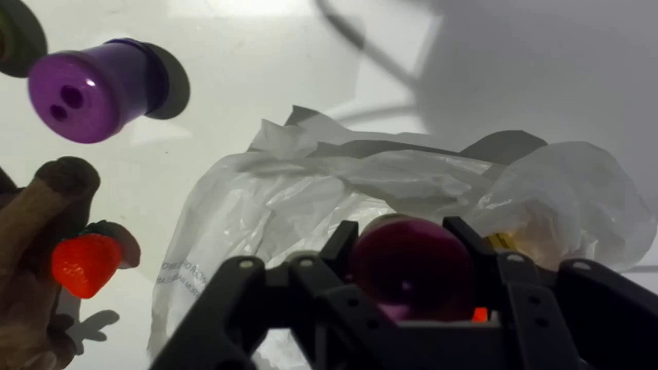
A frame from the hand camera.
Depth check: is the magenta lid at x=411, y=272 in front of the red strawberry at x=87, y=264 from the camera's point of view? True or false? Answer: true
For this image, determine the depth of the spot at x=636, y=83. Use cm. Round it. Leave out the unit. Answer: 21
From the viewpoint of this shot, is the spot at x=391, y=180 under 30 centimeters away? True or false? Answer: true
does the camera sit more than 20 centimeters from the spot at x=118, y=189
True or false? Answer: true
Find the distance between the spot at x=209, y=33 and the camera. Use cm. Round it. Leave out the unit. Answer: 22
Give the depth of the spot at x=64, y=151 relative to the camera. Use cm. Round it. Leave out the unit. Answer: 27
